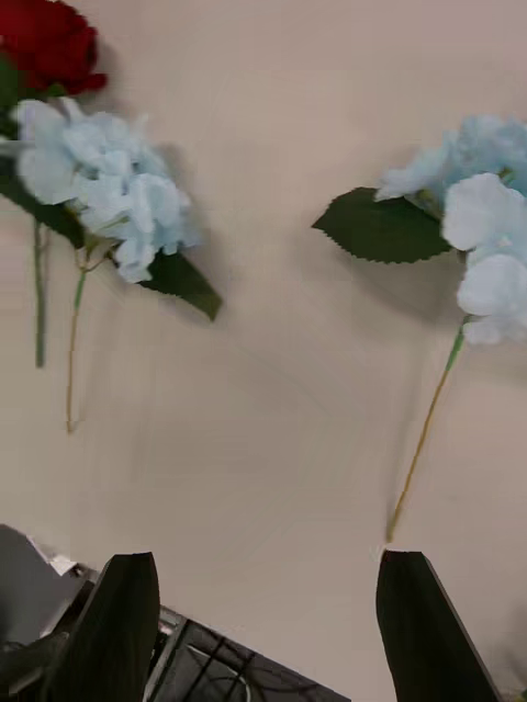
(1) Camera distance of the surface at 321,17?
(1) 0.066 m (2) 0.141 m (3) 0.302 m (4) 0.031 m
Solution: 3
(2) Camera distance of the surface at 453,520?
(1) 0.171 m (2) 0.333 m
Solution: 2
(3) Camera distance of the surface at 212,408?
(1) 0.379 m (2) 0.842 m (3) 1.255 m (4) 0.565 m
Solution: 1
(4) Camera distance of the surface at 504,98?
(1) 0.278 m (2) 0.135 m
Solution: 1
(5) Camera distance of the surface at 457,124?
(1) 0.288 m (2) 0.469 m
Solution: 1
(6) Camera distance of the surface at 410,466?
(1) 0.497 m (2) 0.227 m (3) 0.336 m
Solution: 3
